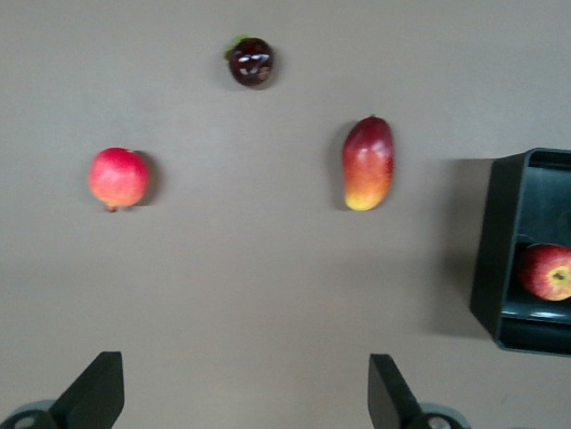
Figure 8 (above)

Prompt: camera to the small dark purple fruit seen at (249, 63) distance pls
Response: about 52.7 cm

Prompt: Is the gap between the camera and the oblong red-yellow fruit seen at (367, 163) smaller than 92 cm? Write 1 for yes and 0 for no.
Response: 1

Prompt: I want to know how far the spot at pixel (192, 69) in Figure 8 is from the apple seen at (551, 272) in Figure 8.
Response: about 53.9 cm

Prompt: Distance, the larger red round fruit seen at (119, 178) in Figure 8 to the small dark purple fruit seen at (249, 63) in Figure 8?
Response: about 22.1 cm

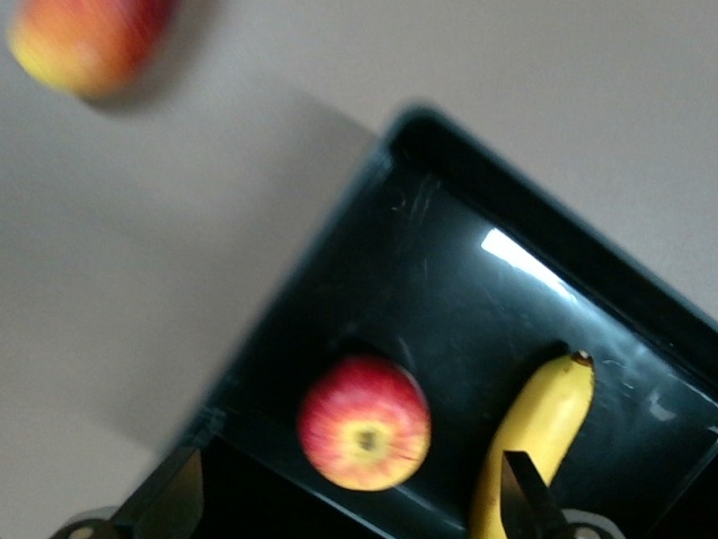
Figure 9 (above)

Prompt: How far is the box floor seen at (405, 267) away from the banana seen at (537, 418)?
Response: about 12.2 cm

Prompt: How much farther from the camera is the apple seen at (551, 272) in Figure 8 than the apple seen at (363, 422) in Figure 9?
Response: 26.5 cm

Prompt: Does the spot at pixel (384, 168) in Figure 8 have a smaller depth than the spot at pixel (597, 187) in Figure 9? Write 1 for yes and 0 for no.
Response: 0

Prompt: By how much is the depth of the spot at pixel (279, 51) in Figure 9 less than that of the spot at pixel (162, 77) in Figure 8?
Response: 27.7 cm

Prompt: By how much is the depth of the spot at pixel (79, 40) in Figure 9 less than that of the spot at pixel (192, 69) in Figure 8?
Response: 32.0 cm

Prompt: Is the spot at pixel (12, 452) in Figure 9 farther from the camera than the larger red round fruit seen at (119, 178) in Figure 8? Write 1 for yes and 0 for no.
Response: 0

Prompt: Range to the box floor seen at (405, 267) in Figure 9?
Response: about 31.9 cm

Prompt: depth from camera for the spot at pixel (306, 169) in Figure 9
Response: about 31.1 cm

